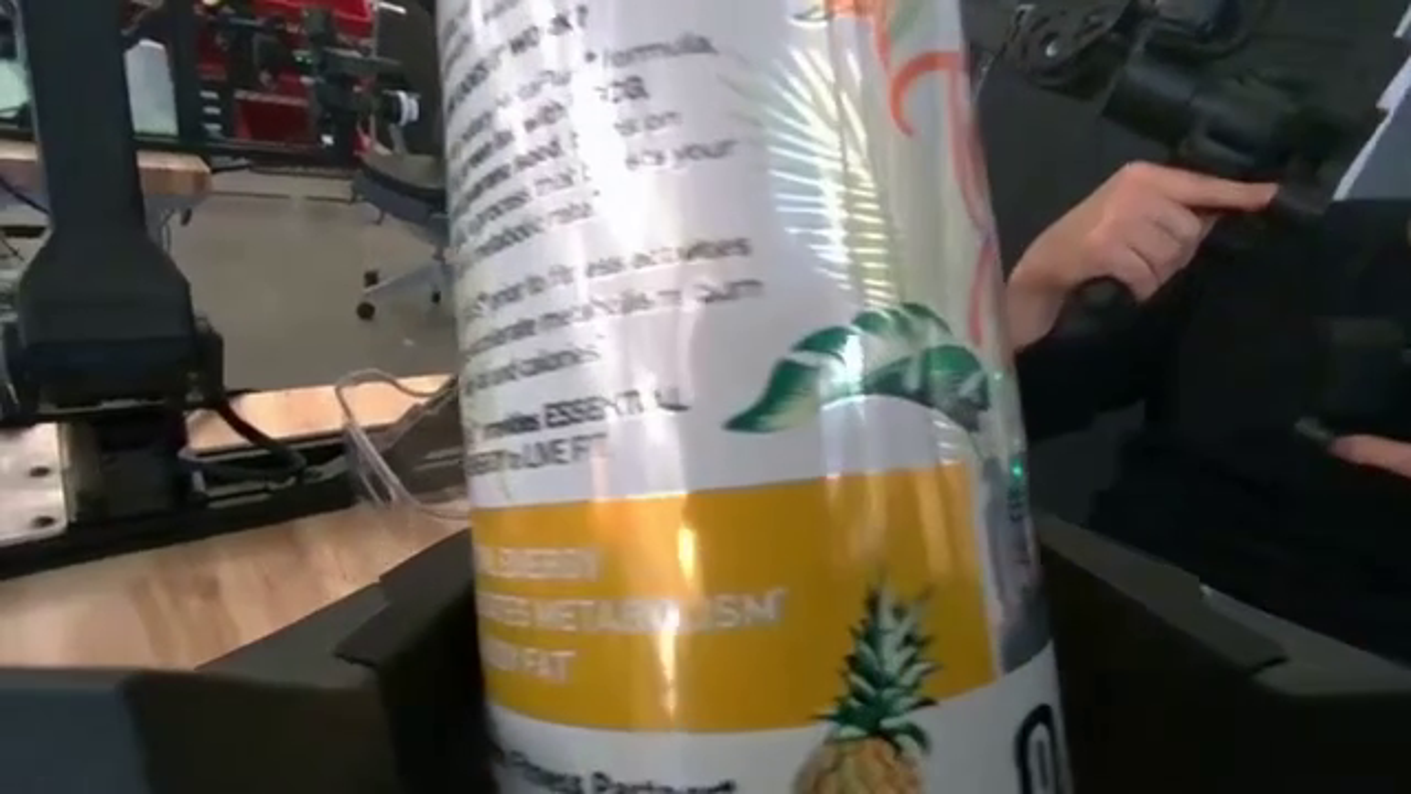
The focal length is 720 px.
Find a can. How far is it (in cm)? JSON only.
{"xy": [761, 618], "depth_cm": 6.1}
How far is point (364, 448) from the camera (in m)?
0.479
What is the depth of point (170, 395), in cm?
40.6
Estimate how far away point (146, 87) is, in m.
1.237
